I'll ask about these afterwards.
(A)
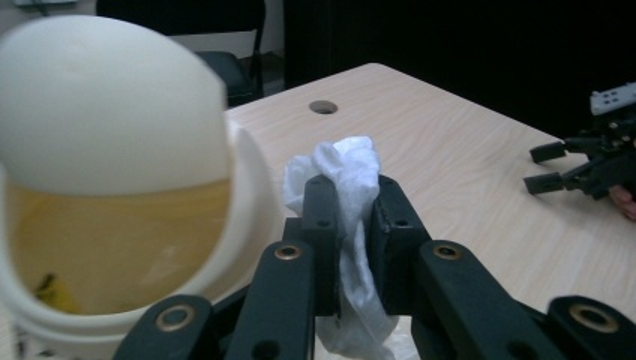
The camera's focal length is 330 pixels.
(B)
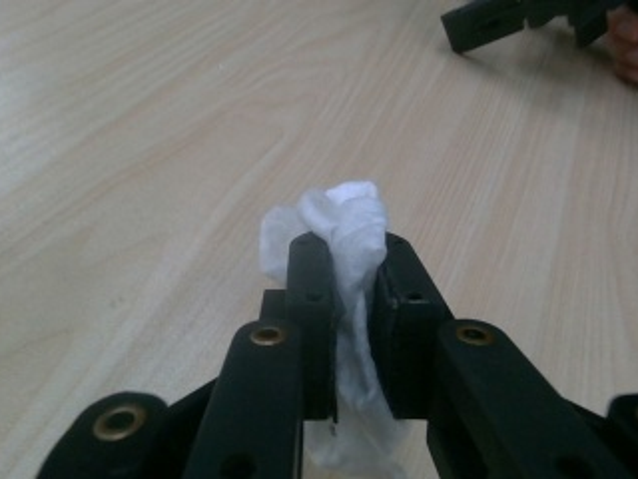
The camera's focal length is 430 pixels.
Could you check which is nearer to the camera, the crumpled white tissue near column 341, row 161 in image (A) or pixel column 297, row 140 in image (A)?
Should be the crumpled white tissue near column 341, row 161 in image (A).
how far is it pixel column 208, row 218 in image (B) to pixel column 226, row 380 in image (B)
Close to 10.2 centimeters.
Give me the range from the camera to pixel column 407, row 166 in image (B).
The depth is 19.1 centimeters.
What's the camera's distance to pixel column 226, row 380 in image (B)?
The camera is 6.1 centimeters from pixel column 226, row 380 in image (B).
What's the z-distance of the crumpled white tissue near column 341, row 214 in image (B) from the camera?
Somewhere near 10.4 centimeters.
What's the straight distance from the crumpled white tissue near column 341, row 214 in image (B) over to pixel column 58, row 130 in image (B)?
roughly 13.0 centimeters
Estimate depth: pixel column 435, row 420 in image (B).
About 7.7 centimeters.
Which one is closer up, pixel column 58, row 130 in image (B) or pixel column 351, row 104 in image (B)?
Should be pixel column 58, row 130 in image (B).
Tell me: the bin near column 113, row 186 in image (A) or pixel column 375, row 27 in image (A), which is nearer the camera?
The bin near column 113, row 186 in image (A) sits closer.
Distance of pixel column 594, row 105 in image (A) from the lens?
36.1 centimeters or so.
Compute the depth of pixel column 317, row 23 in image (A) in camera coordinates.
Maybe 137.8 centimeters.
